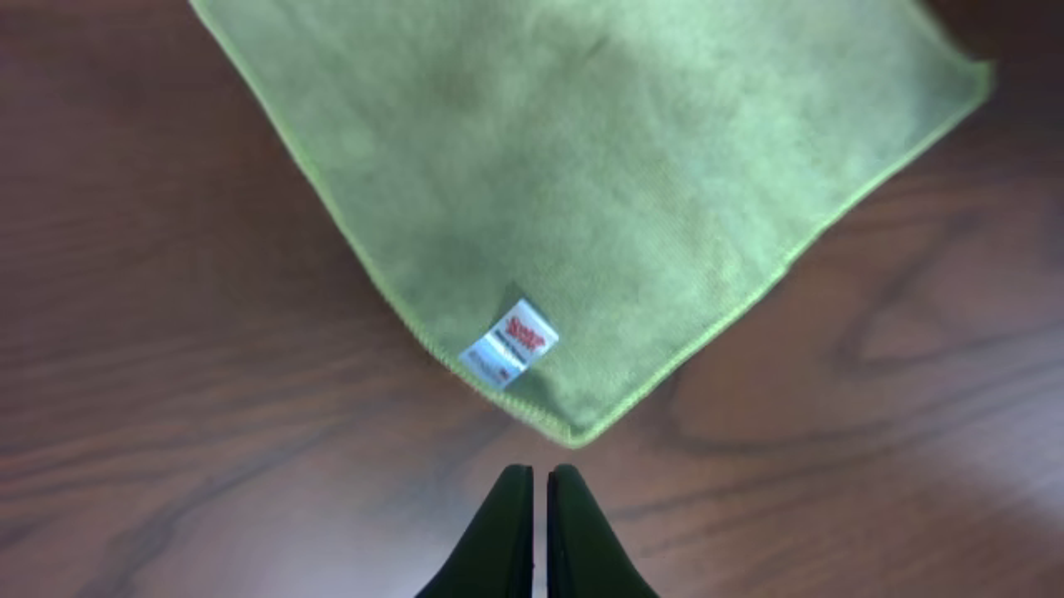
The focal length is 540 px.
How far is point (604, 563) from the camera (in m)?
0.061
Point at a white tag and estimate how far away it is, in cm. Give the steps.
Location: (519, 339)
Edges: (479, 375), (543, 317)
Span in the image = sqrt((543 - 479)**2 + (375 - 317)**2) = 86 px
Physical span ~ 3.4 cm
Distance from the camera = focal length * physical span / span in the image = 540 * 3.4 / 86 = 21.3 cm
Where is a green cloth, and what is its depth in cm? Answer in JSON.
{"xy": [592, 156], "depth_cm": 22.8}
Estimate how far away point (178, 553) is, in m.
0.185
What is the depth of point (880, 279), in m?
0.249
